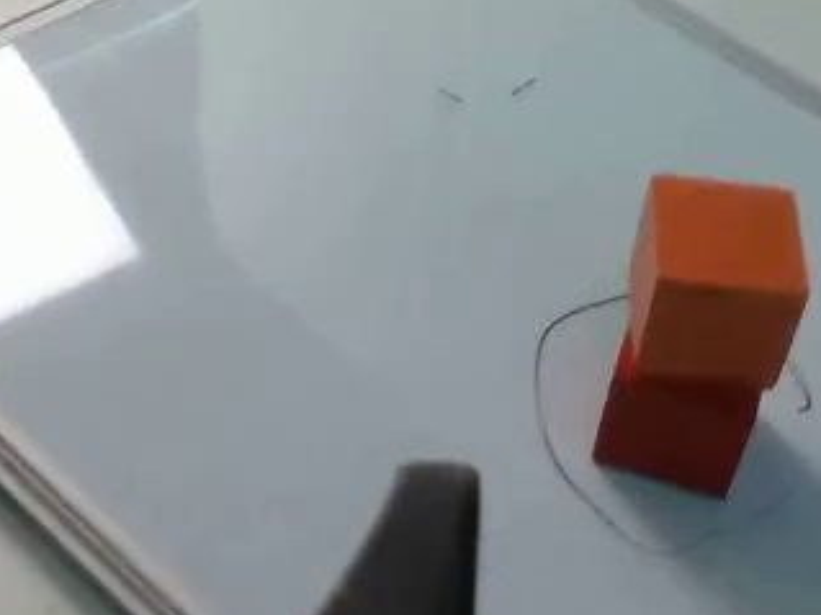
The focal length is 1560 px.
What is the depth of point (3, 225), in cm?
60.3
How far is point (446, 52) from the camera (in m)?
0.714
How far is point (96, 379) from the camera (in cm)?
55.4
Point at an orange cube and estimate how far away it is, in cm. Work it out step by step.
Pixel: (721, 279)
Opposite edges: (708, 379), (729, 185)
Apparent span = √((729 − 708)² + (379 − 185)²) = 195 px
Actual span ≈ 6.4 cm
Distance from the camera = focal length × actual span / apparent span = 1560 × 6.4 / 195 = 51.2 cm
